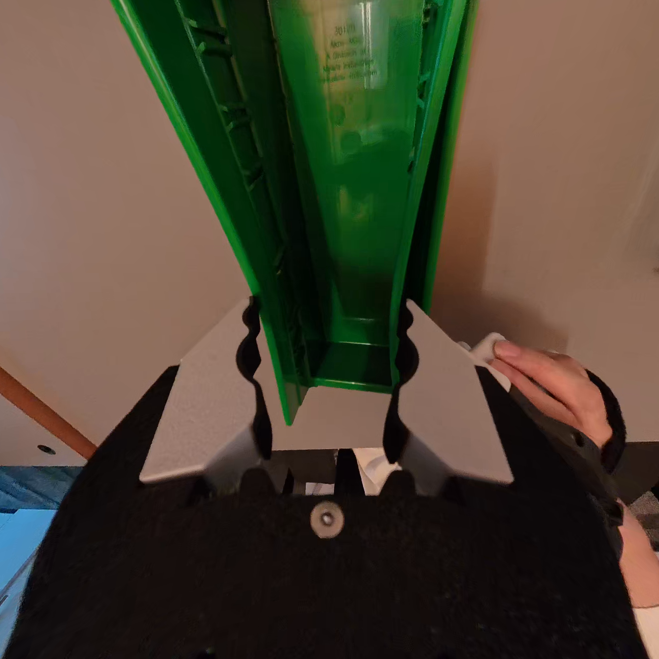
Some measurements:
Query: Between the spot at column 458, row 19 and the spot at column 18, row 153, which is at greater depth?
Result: The spot at column 18, row 153
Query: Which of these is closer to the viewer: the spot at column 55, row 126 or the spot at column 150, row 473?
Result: The spot at column 150, row 473
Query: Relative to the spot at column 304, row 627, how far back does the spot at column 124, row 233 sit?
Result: About 25.1 cm
